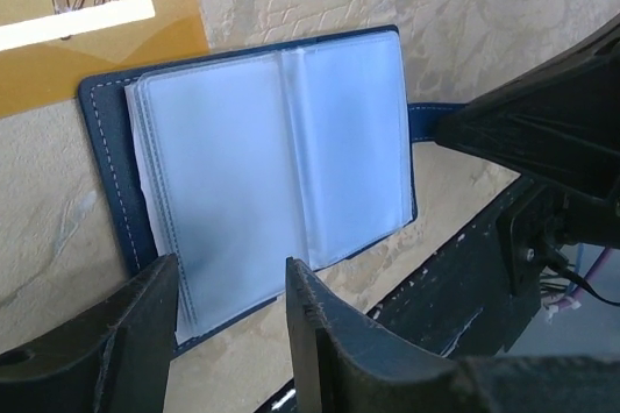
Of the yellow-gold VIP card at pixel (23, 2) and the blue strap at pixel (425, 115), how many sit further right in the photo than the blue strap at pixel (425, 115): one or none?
None.
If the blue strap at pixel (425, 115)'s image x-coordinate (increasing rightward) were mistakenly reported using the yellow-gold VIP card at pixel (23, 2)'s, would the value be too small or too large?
Too small.
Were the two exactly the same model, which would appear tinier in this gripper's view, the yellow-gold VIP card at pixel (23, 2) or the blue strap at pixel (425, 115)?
The blue strap.
